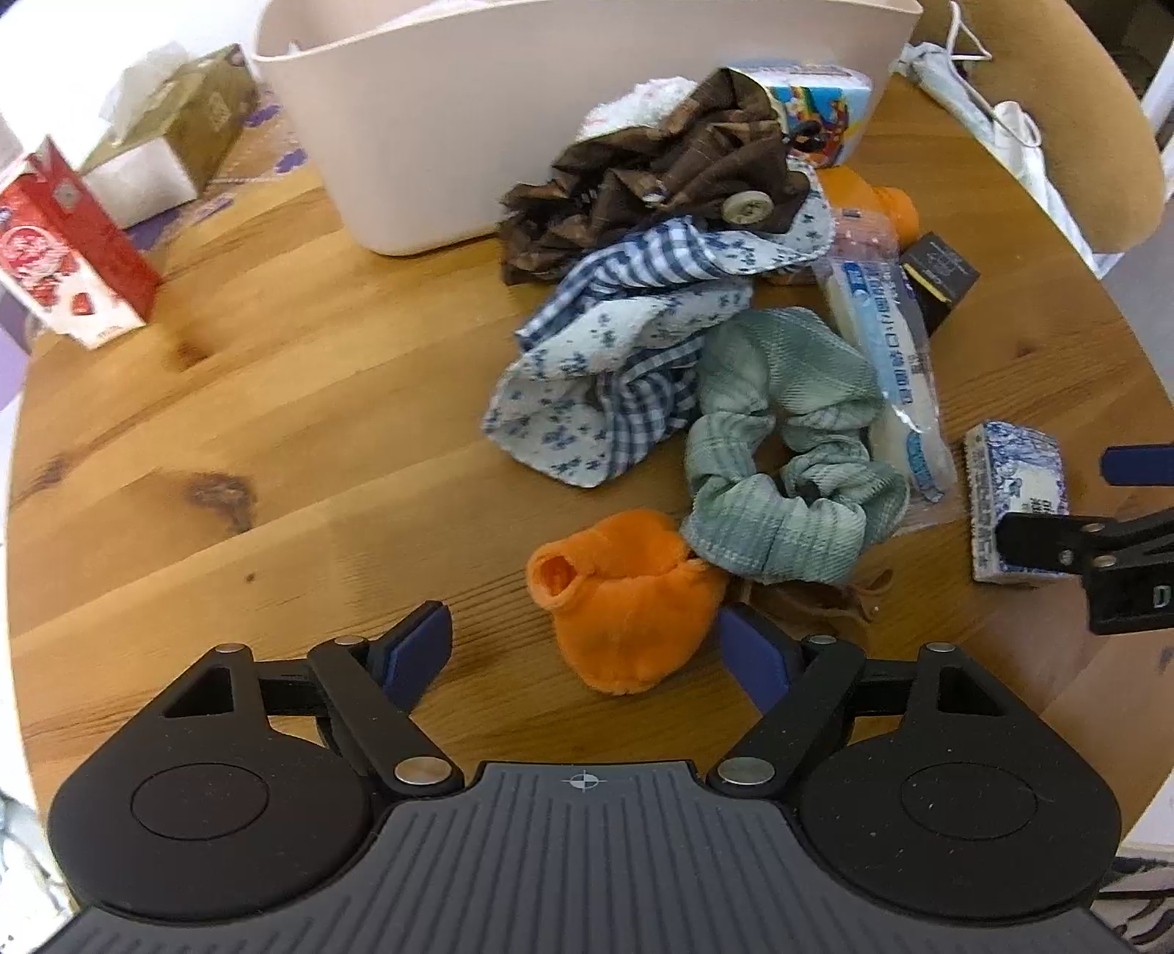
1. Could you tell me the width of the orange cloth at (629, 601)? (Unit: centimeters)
around 4.8 cm
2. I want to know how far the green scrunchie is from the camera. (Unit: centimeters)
around 16.2 cm
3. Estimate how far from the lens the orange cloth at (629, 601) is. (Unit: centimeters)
around 15.0 cm
